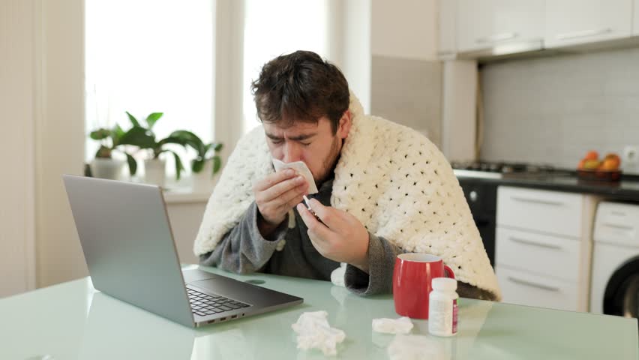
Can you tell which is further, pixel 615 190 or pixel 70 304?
pixel 615 190

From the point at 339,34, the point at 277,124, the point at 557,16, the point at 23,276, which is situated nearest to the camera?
the point at 277,124

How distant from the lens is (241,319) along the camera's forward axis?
111 cm

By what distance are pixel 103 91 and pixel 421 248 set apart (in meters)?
2.19

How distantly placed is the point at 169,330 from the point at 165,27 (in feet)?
8.25

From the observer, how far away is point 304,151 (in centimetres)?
151

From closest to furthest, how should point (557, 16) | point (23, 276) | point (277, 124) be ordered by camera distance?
point (277, 124)
point (23, 276)
point (557, 16)

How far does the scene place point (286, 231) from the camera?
1.52 meters

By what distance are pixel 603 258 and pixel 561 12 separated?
1.30 metres

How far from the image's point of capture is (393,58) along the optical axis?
368 centimetres

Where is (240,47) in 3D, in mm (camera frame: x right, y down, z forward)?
(-448, -749, 3447)

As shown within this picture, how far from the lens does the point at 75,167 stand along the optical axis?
2807 millimetres

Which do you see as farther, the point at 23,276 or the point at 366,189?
the point at 23,276

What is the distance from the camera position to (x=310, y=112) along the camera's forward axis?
1449mm

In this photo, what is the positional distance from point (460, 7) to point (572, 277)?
1.82 m

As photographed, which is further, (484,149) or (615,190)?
(484,149)

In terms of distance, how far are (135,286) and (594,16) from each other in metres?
2.68

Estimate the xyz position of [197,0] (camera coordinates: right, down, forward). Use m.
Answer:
(-0.67, -0.98, 3.33)

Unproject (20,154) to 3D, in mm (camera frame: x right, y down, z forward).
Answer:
(-1189, -103, 2424)

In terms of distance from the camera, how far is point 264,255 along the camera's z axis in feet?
4.80

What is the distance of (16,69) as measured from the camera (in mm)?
2400

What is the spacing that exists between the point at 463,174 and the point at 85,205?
2493mm

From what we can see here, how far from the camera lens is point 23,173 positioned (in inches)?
96.0
